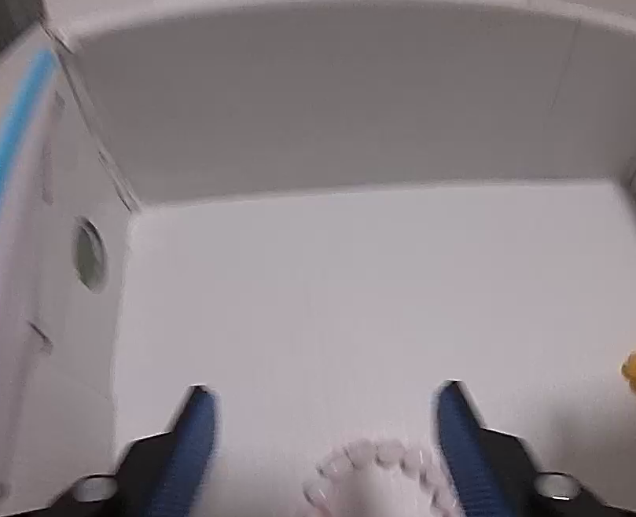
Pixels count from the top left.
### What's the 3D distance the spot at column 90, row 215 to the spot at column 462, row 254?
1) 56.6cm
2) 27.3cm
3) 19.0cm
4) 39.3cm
3)

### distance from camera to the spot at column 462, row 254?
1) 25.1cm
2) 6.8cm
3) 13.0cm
1)

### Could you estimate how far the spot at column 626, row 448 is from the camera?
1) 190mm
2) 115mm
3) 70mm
1)

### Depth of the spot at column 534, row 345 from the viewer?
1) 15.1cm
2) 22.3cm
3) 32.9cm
2)

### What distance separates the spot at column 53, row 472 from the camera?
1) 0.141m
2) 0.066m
1)

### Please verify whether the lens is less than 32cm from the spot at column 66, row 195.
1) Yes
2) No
1)

